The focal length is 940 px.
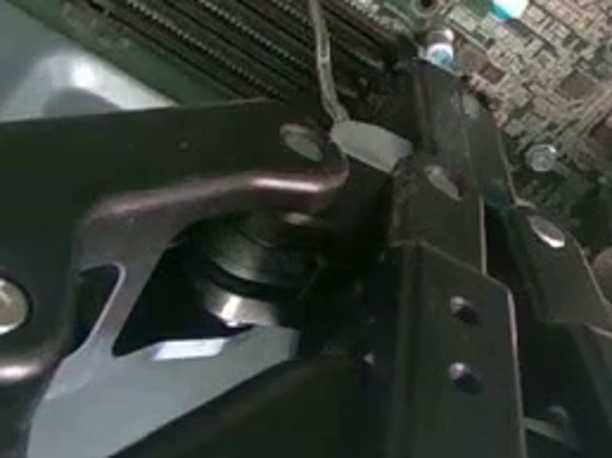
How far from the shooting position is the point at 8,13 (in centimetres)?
22.2

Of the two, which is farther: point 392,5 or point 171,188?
point 392,5

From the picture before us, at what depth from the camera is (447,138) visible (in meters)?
0.14

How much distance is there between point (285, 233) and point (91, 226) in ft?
0.09

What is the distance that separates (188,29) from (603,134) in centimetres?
10.7

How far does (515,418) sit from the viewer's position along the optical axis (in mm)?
80

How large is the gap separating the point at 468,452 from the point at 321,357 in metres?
0.02

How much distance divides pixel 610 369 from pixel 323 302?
36 mm

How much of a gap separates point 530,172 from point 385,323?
0.16 metres

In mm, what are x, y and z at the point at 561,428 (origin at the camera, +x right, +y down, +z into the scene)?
(25, 20, 93)

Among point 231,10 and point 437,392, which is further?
point 231,10

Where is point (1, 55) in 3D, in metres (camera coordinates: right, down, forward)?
(-0.069, -0.039, 0.215)

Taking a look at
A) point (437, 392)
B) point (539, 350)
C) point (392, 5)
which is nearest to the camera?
point (437, 392)

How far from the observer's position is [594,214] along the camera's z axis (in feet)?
0.79

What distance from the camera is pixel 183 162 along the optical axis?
98 mm

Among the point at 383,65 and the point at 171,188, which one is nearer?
the point at 171,188

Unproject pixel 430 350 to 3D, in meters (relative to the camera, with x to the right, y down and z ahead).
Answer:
(0.011, 0.011, 0.084)

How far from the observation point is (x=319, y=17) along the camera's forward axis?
21.6 centimetres

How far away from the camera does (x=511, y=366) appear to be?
0.286 feet

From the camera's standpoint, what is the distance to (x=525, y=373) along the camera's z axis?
104 millimetres

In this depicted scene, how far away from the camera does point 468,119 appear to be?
0.15 metres

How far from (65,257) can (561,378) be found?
51 mm

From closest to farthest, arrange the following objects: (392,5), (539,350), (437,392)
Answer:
(437,392) < (539,350) < (392,5)
